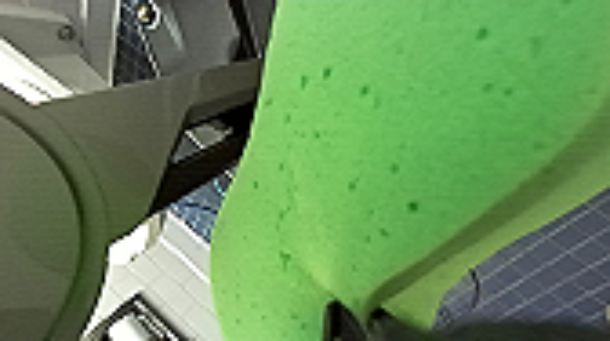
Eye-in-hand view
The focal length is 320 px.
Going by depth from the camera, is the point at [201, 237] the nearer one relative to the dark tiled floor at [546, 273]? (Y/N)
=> N.
